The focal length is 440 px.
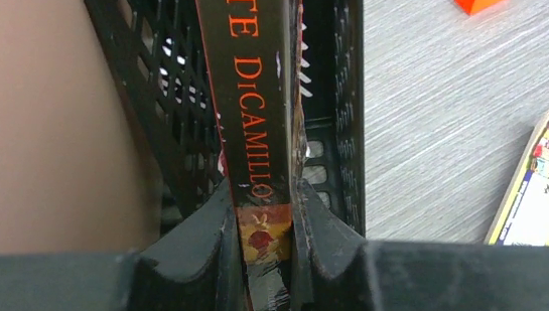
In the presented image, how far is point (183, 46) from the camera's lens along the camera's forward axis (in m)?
0.208

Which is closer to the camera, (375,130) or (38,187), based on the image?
(38,187)

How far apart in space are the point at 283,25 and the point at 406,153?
31.7 centimetres

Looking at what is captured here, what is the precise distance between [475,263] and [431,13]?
44.4 centimetres

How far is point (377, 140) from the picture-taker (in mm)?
376

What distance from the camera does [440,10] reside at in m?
0.428

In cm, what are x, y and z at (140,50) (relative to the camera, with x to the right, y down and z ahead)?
(-5.1, -4.0, 16.4)

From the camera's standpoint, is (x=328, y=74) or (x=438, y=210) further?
(x=438, y=210)

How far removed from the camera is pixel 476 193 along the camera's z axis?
1.129ft

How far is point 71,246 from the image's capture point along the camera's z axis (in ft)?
0.473

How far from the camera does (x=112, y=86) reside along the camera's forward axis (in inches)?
6.50

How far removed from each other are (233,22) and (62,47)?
0.079 meters

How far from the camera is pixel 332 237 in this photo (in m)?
0.092

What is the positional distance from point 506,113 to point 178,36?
297 millimetres

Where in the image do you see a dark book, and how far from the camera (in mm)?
[254, 72], 76 mm

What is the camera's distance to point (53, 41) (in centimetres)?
12.0

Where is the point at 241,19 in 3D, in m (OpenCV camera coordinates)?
(-0.005, -0.022, 0.069)

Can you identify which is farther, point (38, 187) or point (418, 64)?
point (418, 64)
